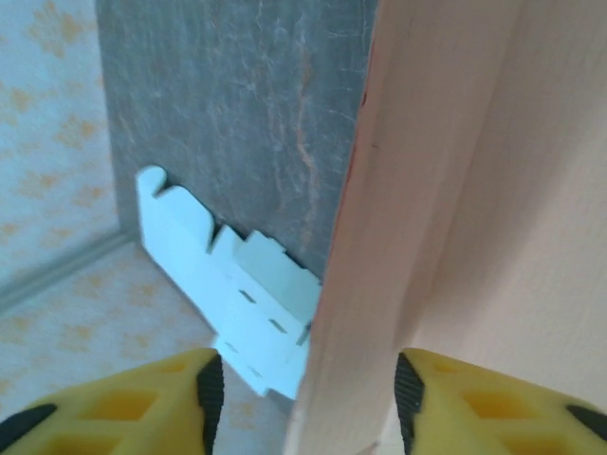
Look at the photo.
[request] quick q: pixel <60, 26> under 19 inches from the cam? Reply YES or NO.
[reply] YES.
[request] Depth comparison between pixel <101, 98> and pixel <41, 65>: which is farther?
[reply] pixel <101, 98>
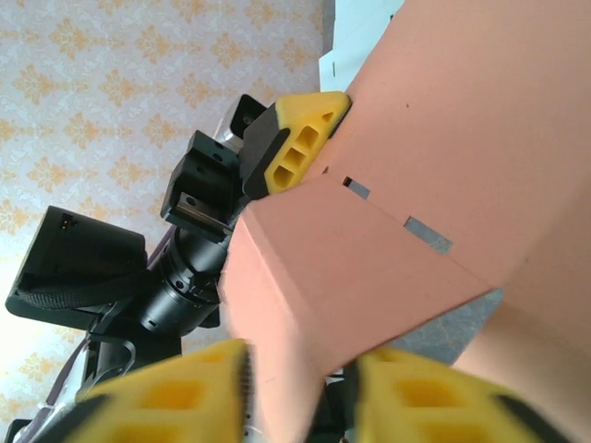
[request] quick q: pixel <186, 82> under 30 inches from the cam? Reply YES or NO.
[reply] YES.
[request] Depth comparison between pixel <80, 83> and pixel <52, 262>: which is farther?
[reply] pixel <80, 83>
